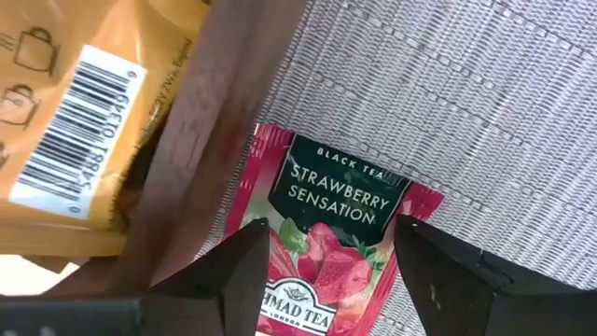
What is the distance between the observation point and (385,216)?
10.3 cm

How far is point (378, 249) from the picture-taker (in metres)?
0.106

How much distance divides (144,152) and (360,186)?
67 mm

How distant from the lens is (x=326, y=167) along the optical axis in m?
0.100

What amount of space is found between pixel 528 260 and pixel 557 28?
0.252ft

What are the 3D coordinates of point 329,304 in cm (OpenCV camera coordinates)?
(1.1, 4.9, 11.0)

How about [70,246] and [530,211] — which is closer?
[70,246]

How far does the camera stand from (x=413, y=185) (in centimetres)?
10.1

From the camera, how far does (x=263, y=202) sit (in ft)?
0.341

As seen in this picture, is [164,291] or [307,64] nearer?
[164,291]

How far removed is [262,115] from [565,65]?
0.311ft

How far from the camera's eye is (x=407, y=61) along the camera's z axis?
9.3cm

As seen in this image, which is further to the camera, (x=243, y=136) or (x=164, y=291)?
(x=243, y=136)

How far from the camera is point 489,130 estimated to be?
0.097 meters

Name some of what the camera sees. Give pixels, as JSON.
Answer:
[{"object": "tray", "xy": [216, 140]}]

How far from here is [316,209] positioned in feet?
0.338

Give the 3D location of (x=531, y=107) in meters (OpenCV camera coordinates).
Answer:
(0.073, -0.020, 0.095)

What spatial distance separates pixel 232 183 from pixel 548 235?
0.366 feet
